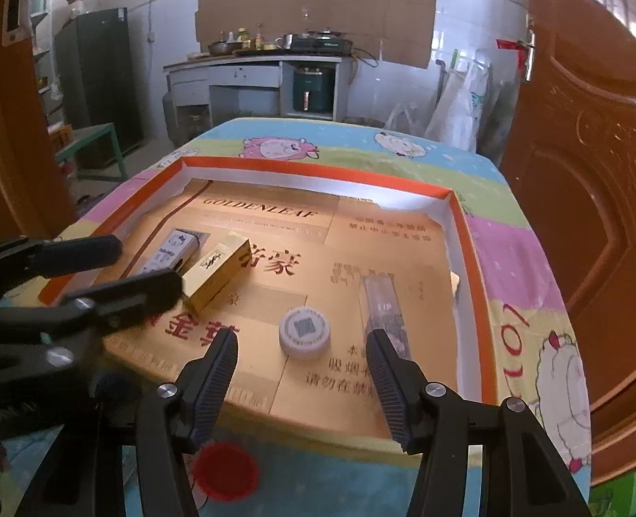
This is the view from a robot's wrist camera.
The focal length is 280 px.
Query: Range to the white jar at column 305, row 330?
Result: About 154 mm.
Query: Report the depth value at the gold box at column 216, row 275.
Result: About 176 mm.
Query: Compare the depth of pixel column 402, row 374 and the pastel sheep-print cloth at column 520, row 268; which is closer to the camera?
Result: Pixel column 402, row 374.
Query: farther from camera: the red cap at column 227, row 472 or the cat box at column 172, row 252?
Result: The cat box.
